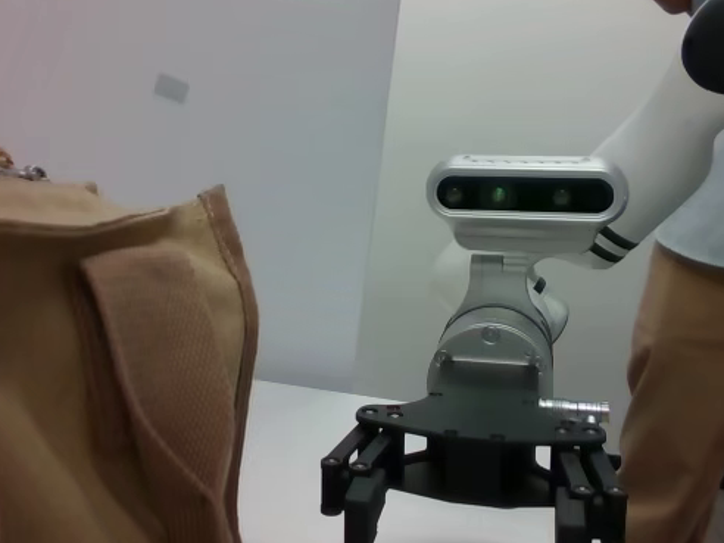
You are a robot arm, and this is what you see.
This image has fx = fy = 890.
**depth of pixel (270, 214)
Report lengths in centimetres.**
85.4 cm or so.

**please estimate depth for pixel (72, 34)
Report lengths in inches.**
Roughly 32.5 in.

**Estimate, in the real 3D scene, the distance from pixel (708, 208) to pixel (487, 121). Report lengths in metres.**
About 1.021 m apart.

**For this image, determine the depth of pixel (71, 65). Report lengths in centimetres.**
Somewhere near 83.3 cm.

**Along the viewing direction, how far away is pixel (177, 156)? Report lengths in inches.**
It's about 33.4 in away.

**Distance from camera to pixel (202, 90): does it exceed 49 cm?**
Yes.

